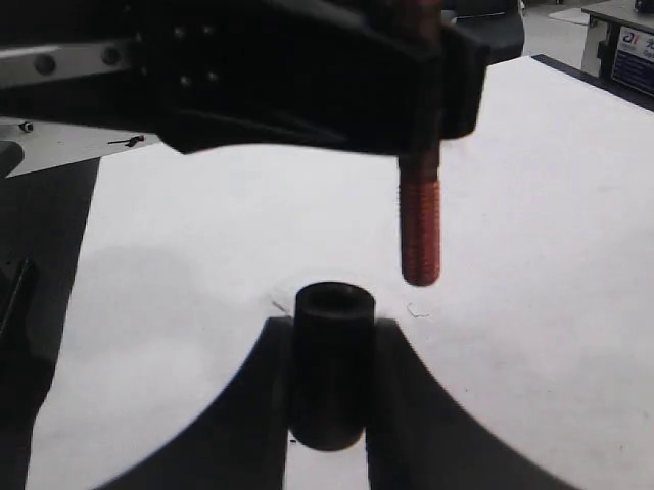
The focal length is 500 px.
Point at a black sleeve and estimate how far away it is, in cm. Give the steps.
Location: (333, 373)
Edge pixels: (328, 451), (335, 282)
Span in pixels = sqrt((335 - 328)^2 + (451 - 282)^2) = 169 px
Real span: about 3.4 cm
Distance from the camera = focal length * real span / span in pixels = 500 * 3.4 / 169 = 10.1 cm
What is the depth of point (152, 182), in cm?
55.8
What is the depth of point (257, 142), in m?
0.12
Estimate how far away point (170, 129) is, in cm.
12.4
